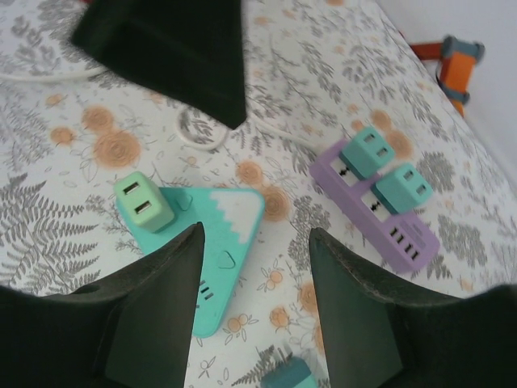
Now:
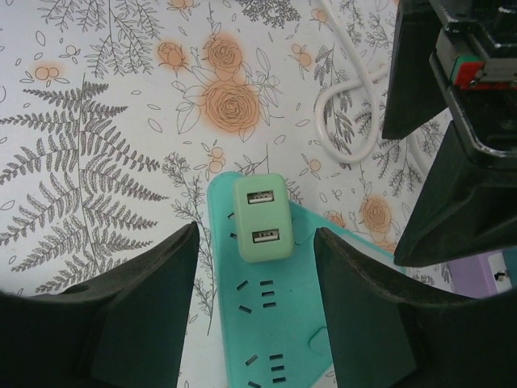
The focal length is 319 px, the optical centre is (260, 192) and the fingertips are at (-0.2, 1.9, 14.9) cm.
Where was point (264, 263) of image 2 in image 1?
[164, 229]
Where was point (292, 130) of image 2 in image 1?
[166, 145]
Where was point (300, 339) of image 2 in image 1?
[211, 265]
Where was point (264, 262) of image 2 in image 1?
[162, 228]
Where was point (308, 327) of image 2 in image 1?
[214, 256]
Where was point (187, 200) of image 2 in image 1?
[111, 220]
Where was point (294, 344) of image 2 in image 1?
[209, 270]
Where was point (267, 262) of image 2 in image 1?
[164, 227]
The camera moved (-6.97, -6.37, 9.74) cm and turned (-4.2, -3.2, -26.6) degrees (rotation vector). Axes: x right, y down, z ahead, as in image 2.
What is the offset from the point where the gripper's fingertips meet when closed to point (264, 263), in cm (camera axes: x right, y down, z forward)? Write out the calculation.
In image 1: (164, 229)
Lens distortion: small
Without the rotation = (164, 229) rotated by (4.2, 3.2, 26.6) degrees = (182, 164)
Parallax in y = 164 - 263 = -99 px
Pixels from centre = 164 - 192 = -28 px
Depth = (focal length * move down - pixels from centre * move ahead) / parallax = (319 * (-6.37) - (-28) * 9.74) / (-99) = (-2032.03 - (-272.72)) / (-99) = -1759.31 / (-99) = 17.8 cm
Right of the camera = (x - centre x) * depth / focal length = (264 - 260) * 17.8 / 319 = 0.2 cm
Down from the camera = (y - centre y) * depth / focal length = (263 - 192) * 17.8 / 319 = 4.0 cm
Offset = (right, down, depth) - fingertips = (0.2, 4.0, 17.8) - (-0.2, 1.9, 14.9) = (0.4, 2.1, 2.9) cm
Between the fingers? no
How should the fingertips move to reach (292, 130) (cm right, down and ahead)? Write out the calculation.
In image 1: (166, 145)
Lens distortion: small
Without the rotation = (166, 145) rotated by (4.2, 3.2, 26.6) degrees = (219, 89)
Parallax in x = 219 - 292 = -73 px
Pixels from centre = 219 - 260 = -41 px
Depth = (focal length * move right - pixels from centre * move ahead) / parallax = (319 * (-6.97) - (-41) * 9.74) / (-73) = (-2223.43 - (-399.34)) / (-73) = -1824.09 / (-73) = 25.0 cm
Right of the camera = (x - centre x) * depth / focal length = (292 - 260) * 25.0 / 319 = 2.5 cm
Down from the camera = (y - centre y) * depth / focal length = (130 - 192) * 25.0 / 319 = -4.9 cm
Offset = (right, down, depth) - fingertips = (2.5, -4.9, 25.0) - (-0.2, 1.9, 14.9) = (2.7, -6.8, 10.1) cm
Between the fingers? no
